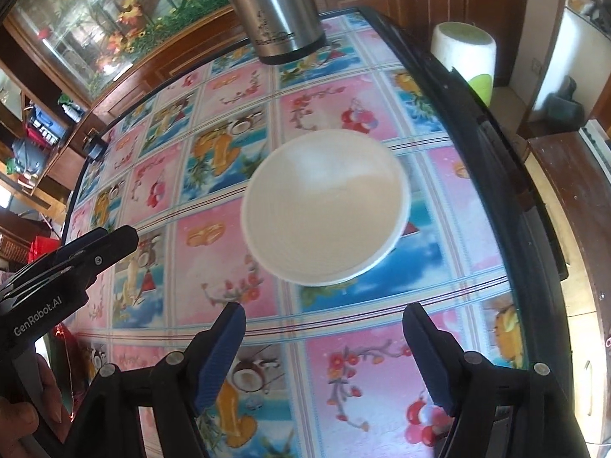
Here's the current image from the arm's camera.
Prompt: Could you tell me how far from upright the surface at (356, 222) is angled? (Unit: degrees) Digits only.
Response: 81

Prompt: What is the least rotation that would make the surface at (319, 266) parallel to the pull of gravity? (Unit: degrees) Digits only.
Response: 33

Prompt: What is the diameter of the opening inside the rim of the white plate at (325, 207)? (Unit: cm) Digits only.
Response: 12

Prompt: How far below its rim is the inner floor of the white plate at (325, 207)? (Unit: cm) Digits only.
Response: 4

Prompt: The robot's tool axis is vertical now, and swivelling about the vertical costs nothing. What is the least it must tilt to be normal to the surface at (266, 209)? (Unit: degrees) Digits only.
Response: 50

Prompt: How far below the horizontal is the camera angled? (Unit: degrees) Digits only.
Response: 61

